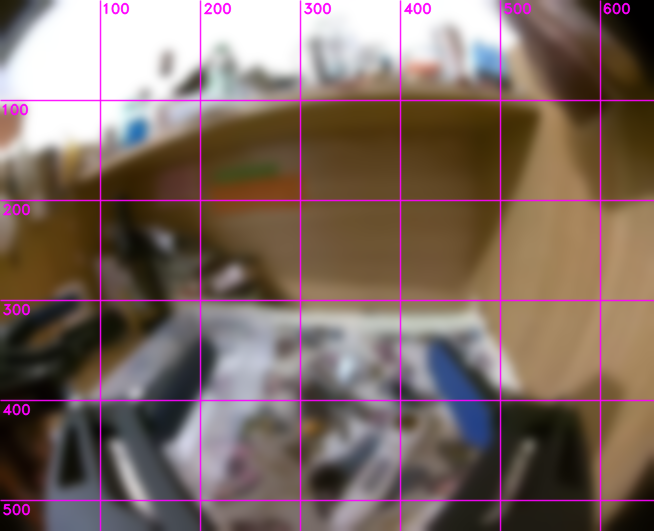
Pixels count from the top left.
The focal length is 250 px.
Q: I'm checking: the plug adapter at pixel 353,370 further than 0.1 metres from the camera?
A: yep
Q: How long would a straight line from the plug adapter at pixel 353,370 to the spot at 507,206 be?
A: 0.300 metres
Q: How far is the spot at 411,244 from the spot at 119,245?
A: 0.547 metres
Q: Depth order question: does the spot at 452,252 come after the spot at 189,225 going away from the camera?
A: nope
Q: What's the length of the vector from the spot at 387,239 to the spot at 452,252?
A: 0.129 metres
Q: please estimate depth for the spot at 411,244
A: 0.443 metres
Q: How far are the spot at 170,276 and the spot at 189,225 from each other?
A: 0.149 metres
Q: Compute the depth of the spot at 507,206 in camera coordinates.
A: 0.264 metres
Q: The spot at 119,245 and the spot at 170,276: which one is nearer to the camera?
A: the spot at 119,245
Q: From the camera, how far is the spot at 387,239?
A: 0.450 metres
